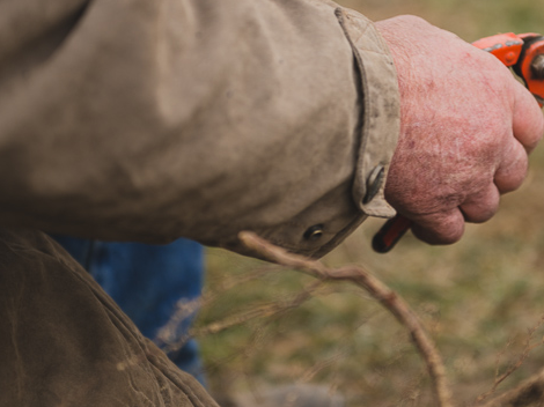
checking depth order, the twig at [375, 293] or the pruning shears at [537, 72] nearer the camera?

the twig

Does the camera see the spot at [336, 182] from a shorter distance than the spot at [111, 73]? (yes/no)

no

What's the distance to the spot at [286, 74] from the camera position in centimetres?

roughly 50.9 cm

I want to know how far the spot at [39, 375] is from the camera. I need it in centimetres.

roughly 54.1 cm

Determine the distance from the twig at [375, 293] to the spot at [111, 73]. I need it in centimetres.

roughly 16.9 cm

